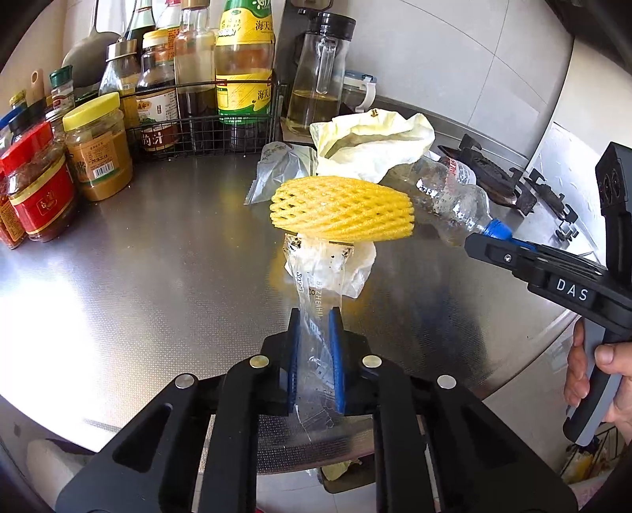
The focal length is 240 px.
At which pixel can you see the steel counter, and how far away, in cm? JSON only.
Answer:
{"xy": [158, 277], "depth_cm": 14.9}

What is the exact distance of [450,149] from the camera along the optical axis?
439 mm

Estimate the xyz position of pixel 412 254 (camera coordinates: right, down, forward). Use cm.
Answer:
(8.8, 0.0, 21.1)

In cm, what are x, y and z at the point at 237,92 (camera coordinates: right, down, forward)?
(-8.8, -18.1, 21.6)

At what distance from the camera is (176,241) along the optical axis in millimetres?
173

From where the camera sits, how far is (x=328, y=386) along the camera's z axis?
0.409 ft

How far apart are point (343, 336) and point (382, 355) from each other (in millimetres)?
66

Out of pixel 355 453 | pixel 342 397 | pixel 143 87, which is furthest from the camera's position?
pixel 143 87

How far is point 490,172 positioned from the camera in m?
0.354

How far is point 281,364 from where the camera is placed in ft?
0.260

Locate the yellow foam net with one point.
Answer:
(341, 209)

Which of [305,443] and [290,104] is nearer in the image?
[305,443]

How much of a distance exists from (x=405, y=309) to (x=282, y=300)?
0.297 ft

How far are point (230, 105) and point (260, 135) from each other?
0.055m

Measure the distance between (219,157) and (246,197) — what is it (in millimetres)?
103

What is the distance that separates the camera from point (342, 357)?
0.270ft

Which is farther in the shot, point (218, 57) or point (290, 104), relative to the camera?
point (290, 104)

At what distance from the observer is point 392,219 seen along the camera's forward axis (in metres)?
0.143

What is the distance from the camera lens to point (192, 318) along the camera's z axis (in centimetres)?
13.6

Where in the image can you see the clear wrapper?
(316, 311)
